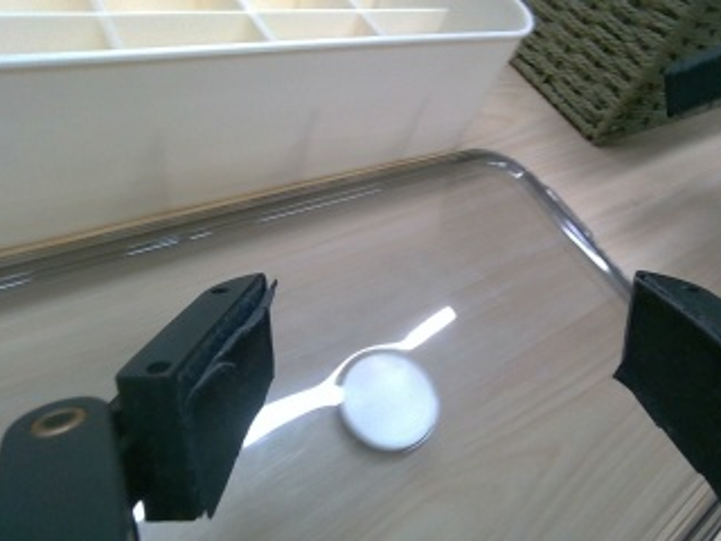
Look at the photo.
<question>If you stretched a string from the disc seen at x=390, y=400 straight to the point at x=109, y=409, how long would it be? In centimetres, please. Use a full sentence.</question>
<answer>The distance from the disc seen at x=390, y=400 to the point at x=109, y=409 is 12 cm.</answer>
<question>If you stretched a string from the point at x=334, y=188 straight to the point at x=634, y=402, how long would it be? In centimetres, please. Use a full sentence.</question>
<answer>The distance from the point at x=334, y=188 to the point at x=634, y=402 is 17 cm.</answer>
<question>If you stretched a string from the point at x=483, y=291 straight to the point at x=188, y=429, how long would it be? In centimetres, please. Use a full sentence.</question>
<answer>The distance from the point at x=483, y=291 to the point at x=188, y=429 is 17 cm.</answer>
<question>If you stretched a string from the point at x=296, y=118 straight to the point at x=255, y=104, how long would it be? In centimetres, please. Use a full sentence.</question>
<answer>The distance from the point at x=296, y=118 to the point at x=255, y=104 is 2 cm.</answer>
